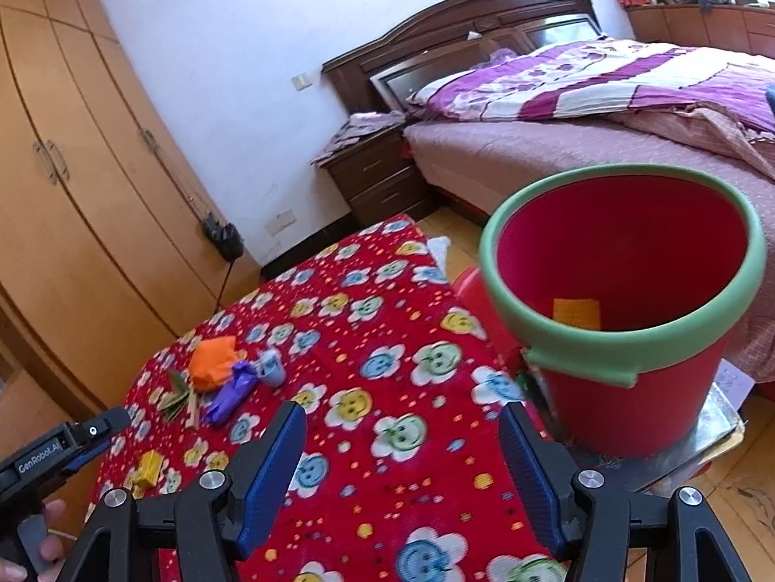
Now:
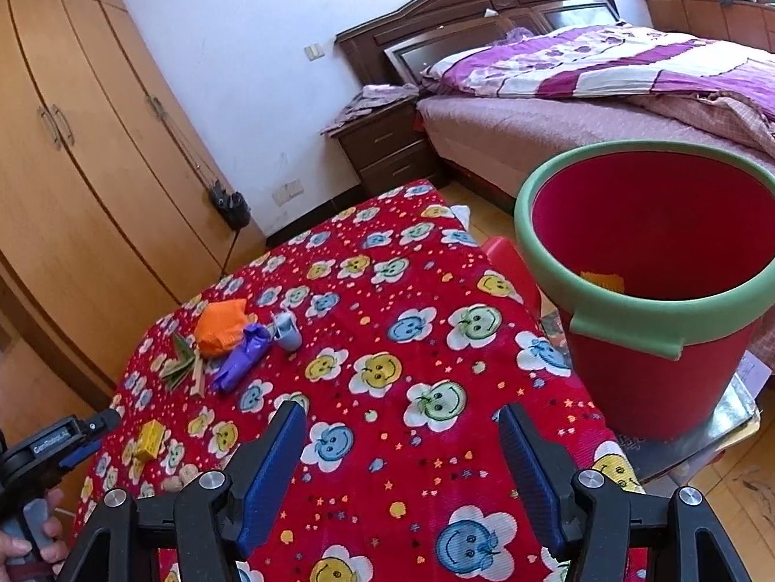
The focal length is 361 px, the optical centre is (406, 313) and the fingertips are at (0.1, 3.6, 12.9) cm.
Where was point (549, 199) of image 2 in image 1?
[515, 234]
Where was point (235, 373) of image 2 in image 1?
[225, 407]
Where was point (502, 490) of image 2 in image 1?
[454, 513]
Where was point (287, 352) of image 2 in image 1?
[271, 388]
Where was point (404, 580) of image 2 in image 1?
out of view
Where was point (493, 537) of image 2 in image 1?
[445, 555]
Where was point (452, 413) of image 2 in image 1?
[413, 443]
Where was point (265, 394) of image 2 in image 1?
[253, 427]
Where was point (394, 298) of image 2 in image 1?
[368, 335]
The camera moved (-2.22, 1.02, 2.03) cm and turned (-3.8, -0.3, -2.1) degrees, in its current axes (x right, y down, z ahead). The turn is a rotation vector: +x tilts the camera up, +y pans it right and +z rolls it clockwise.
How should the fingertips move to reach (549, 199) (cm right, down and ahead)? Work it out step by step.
Same point in image 1: (515, 234)
Lens distortion: too large to triangulate
Depth ≈ 30.2 cm
Right of the camera ≈ 13.2 cm
Down from the camera ≈ -10.5 cm
From the fingertips = (right, down, depth) - fingertips = (13.2, -10.5, 30.2) - (0.1, 3.6, 12.9) = (13.1, -14.1, 17.3) cm
Is that point where the fingertips would close? no
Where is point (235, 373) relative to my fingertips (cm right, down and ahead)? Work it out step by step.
Same point in image 1: (225, 407)
Lens distortion: too large to triangulate
Depth ≈ 29.3 cm
Right of the camera ≈ -15.2 cm
Down from the camera ≈ 5.4 cm
From the fingertips = (right, down, depth) - fingertips = (-15.2, 5.4, 29.3) - (0.1, 3.6, 12.9) = (-15.3, 1.8, 16.4) cm
Is that point where the fingertips would close? no
